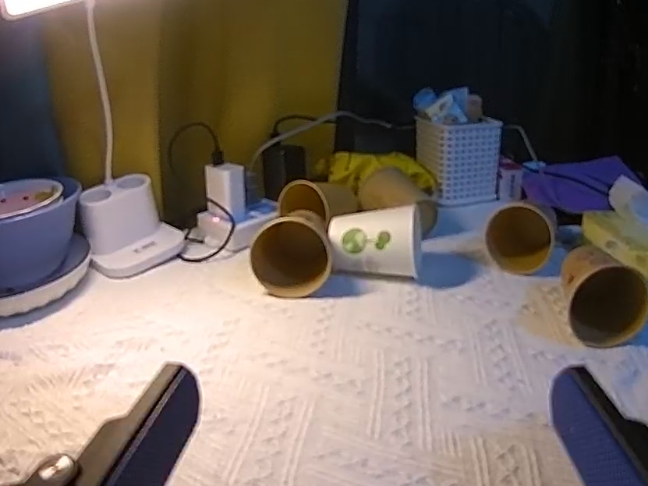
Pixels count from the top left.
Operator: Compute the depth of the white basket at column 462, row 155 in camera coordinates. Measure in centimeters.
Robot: It's 63.5cm away.
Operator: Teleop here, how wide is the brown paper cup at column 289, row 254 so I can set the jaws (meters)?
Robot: About 0.074m across.
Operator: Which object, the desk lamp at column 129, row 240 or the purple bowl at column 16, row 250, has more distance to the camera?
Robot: The desk lamp is the farther one.
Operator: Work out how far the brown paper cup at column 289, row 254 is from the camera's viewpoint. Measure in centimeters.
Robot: Its depth is about 43.8cm.
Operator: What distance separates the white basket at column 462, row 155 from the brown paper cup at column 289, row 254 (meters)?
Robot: I get 0.309m.
